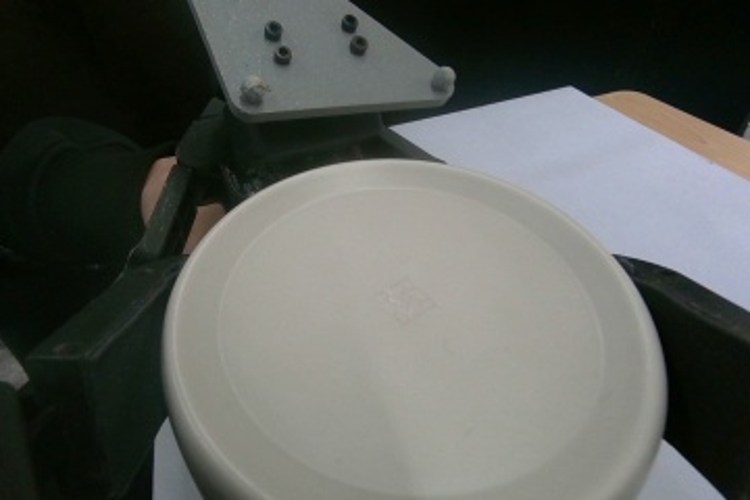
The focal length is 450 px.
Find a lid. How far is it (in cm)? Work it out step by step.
Position in the image: (413, 353)
Edge pixels: (165, 330), (653, 330)
Size in the image = 653 - 165 = 488 px
True size ≈ 7.6 cm
Depth = focal length × true size / size in the image = 450 × 7.6 / 488 = 7.0 cm
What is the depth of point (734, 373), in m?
0.064
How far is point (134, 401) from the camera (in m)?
0.069
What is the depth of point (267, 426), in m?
0.061
